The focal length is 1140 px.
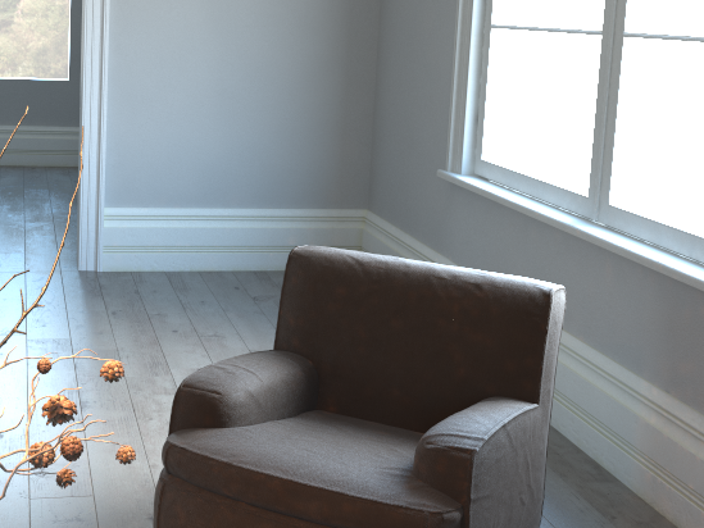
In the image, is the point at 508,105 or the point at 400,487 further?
the point at 508,105

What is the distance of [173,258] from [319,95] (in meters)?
1.24

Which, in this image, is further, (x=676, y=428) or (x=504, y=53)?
(x=504, y=53)

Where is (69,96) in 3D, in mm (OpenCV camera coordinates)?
(-2512, -1486, 9916)

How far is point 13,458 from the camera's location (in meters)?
3.71

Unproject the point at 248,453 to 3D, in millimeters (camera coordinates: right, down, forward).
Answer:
(-246, 443, 2713)

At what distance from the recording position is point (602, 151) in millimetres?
4097

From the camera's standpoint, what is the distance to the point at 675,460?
11.7 feet

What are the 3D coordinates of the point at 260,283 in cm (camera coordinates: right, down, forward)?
(-50, 11, 621)

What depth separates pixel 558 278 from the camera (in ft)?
14.3

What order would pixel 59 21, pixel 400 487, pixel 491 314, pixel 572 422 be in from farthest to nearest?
1. pixel 59 21
2. pixel 572 422
3. pixel 491 314
4. pixel 400 487

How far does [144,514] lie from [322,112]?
11.4 ft

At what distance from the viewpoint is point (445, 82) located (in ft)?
17.9

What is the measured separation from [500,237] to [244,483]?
2476mm

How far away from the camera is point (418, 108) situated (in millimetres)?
5811

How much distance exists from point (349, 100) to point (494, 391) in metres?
3.65

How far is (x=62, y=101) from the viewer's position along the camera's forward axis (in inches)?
390

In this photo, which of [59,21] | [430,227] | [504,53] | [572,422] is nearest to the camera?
[572,422]

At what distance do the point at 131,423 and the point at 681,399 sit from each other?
6.11ft

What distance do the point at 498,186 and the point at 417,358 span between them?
76.4 inches

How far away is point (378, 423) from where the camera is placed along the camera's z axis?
10.5 feet

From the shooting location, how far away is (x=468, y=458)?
8.51 feet

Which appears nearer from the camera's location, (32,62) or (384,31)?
(384,31)
